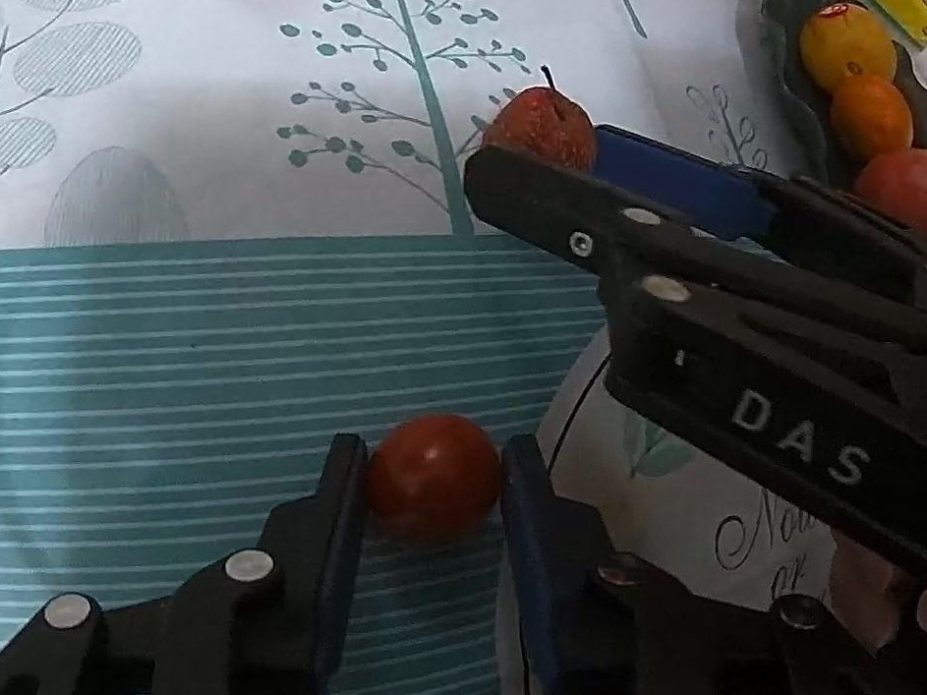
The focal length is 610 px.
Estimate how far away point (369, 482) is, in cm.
11.1
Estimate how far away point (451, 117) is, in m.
0.170
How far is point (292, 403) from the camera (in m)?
0.131
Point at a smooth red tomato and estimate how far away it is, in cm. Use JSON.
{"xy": [435, 476], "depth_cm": 10.8}
